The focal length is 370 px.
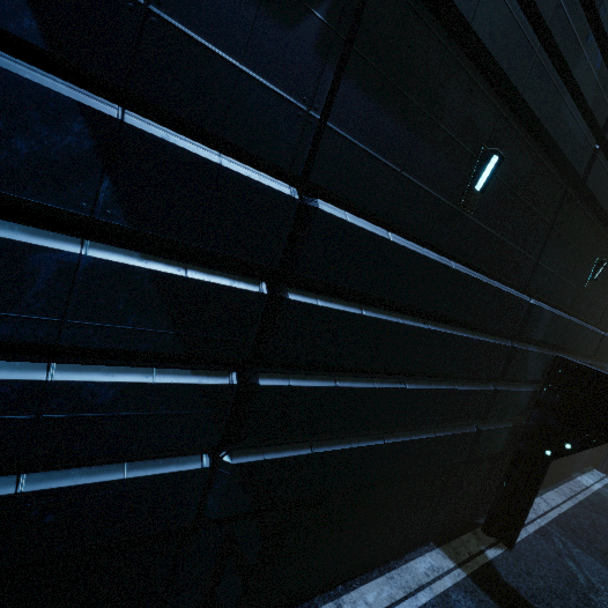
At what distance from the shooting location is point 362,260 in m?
4.17

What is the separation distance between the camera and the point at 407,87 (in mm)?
4010

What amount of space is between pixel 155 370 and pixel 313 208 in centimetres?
208

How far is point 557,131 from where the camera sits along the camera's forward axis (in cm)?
582

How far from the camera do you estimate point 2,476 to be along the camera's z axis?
281cm

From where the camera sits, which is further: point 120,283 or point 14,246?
point 120,283

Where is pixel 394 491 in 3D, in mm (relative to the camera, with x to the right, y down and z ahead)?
(1648, 3388, 6874)

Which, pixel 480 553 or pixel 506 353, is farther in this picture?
pixel 480 553

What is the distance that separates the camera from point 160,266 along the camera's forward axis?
9.55 feet

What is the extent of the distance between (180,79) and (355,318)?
2.95m

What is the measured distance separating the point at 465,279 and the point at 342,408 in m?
2.70

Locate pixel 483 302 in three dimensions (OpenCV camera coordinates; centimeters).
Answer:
(299, -4, 616)

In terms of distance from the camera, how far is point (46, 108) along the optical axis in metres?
2.18

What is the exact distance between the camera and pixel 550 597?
328 inches

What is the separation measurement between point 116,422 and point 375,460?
395 cm

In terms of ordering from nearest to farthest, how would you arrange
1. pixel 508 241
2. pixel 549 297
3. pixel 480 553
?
pixel 508 241
pixel 549 297
pixel 480 553

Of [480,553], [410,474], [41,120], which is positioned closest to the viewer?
[41,120]

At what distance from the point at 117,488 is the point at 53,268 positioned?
6.63 ft

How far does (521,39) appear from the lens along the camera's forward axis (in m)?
4.57

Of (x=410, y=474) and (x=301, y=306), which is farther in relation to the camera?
(x=410, y=474)

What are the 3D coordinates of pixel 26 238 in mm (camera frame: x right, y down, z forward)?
(-1778, -423, 2351)

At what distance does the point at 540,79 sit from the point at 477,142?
4.27 feet

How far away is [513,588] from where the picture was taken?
26.9 ft
